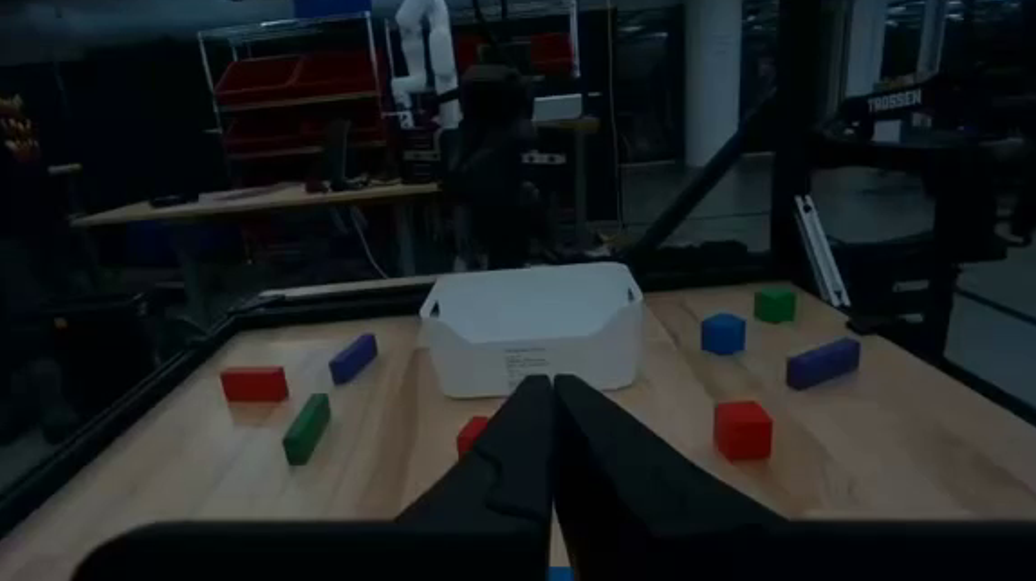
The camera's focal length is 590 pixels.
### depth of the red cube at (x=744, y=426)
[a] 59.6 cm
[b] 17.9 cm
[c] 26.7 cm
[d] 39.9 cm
[d] 39.9 cm

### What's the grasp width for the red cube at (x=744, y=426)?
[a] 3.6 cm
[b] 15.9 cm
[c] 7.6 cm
[a] 3.6 cm

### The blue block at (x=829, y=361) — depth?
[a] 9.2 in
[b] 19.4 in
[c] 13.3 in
[b] 19.4 in

